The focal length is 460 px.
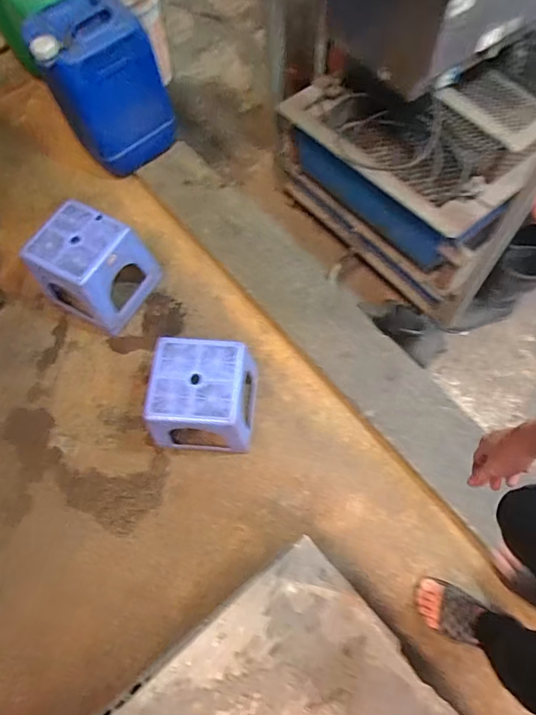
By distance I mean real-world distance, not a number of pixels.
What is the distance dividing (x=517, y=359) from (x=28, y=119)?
1962 millimetres

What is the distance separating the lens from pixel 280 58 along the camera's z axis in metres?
1.669

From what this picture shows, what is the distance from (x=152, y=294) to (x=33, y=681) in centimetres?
103.1

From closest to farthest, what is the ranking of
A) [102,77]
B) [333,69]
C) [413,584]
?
[413,584] → [102,77] → [333,69]

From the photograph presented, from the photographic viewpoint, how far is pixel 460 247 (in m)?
1.184

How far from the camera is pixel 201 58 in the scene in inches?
82.19

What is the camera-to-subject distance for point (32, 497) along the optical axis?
4.084 ft

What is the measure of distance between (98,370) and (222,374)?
446mm

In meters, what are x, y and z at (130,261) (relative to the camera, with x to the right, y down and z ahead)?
(-0.380, -0.264, 1.306)

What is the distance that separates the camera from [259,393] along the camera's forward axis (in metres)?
1.291

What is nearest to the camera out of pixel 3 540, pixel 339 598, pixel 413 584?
pixel 339 598

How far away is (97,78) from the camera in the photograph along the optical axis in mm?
1381

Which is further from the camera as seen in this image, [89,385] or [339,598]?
[89,385]

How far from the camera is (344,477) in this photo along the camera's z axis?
119.6cm

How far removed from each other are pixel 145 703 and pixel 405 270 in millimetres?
1229

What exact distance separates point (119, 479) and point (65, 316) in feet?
1.827

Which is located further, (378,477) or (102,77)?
(102,77)

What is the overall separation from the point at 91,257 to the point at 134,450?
528mm

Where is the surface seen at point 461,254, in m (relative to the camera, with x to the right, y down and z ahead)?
(0.508, -0.268, 1.193)

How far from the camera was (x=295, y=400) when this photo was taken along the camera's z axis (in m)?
1.281

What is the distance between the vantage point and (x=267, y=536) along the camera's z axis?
3.759 feet

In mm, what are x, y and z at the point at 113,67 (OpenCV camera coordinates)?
(-446, -837, 1378)
